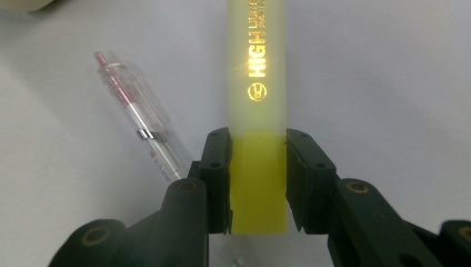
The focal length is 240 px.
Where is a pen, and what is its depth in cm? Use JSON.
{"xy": [120, 80], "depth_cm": 13.3}
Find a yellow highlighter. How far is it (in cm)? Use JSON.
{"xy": [256, 16], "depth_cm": 8.3}
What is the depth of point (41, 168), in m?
0.13
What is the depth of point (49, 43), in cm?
14.5
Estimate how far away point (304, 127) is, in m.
0.14
